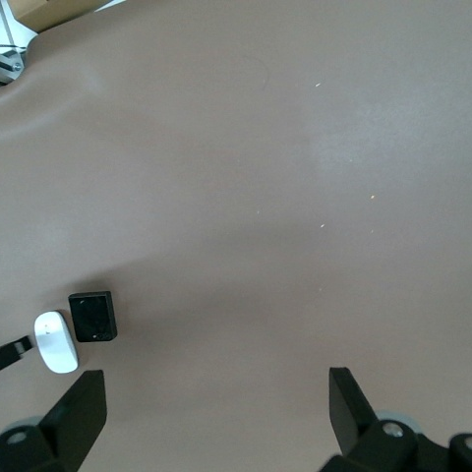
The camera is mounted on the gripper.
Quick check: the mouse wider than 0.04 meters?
Yes
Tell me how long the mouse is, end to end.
0.113 meters
